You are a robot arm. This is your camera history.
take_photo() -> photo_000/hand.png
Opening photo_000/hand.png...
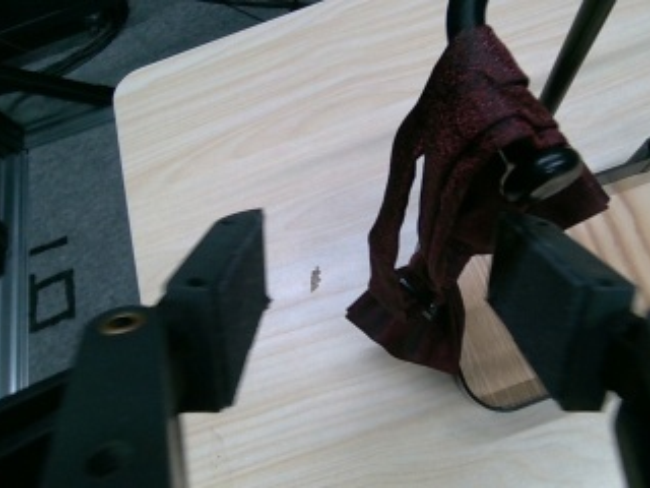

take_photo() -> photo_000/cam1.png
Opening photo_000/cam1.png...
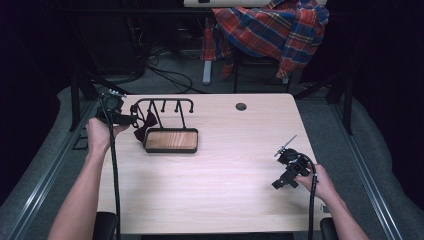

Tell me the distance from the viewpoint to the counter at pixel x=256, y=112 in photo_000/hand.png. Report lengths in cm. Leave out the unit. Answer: 32.7
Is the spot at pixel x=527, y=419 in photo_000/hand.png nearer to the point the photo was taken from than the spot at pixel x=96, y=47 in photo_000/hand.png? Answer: yes
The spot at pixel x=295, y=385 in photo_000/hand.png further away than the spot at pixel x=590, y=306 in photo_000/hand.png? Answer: yes
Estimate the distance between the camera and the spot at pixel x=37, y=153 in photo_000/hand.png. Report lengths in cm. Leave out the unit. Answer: 121.5
